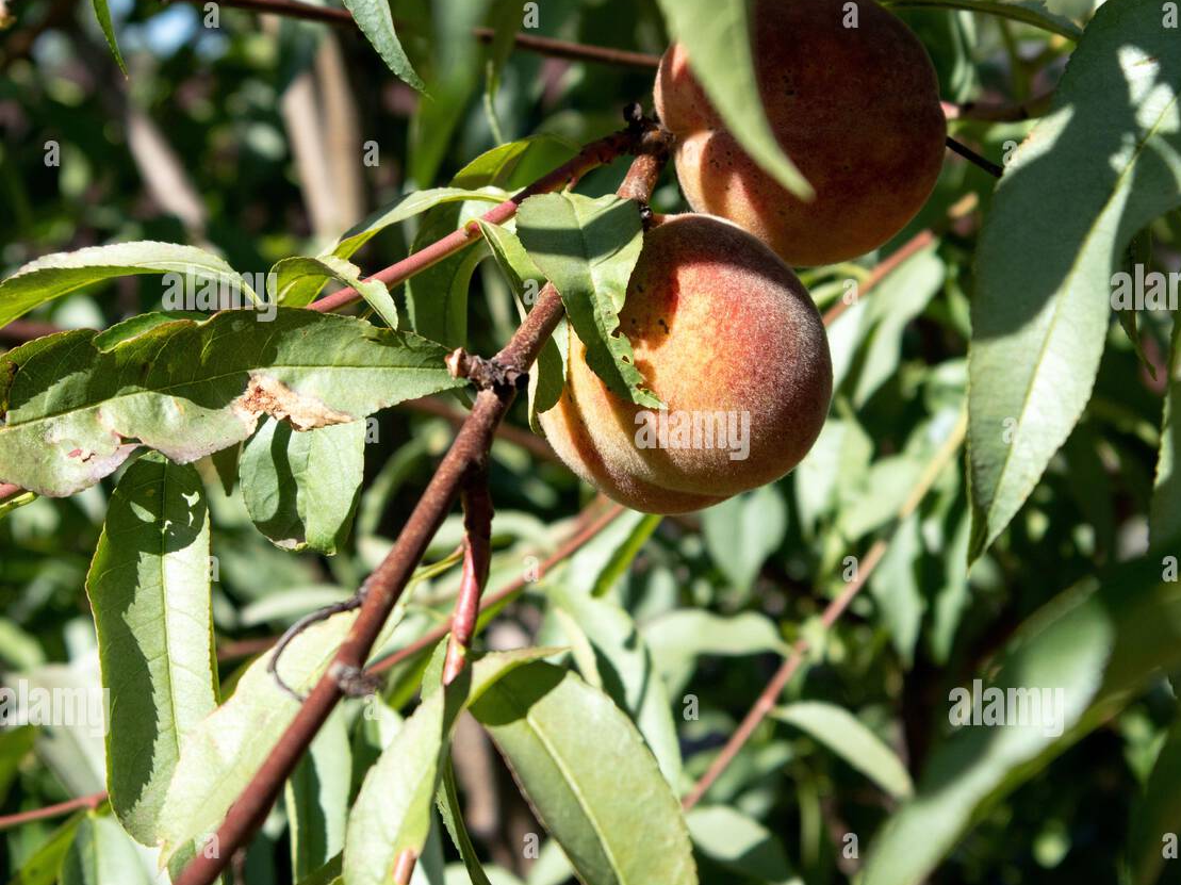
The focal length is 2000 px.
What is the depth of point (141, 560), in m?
0.475
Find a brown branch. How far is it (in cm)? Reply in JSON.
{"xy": [415, 528], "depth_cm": 40.3}
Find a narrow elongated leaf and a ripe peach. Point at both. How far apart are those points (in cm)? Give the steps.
Narrow elongated leaf: pixel (153, 632), depth ≈ 47.1 cm
Ripe peach: pixel (701, 374), depth ≈ 44.6 cm
Offset in the image plane ≈ 14.2 cm
Depth offset = 47.1 - 44.6 = 2.5 cm
Straight-line distance = √(offset in the image plane² + depth offset²) = √(14.2² + 2.5²) = 14.4 cm
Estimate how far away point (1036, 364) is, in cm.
40.9
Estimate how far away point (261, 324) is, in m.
0.443
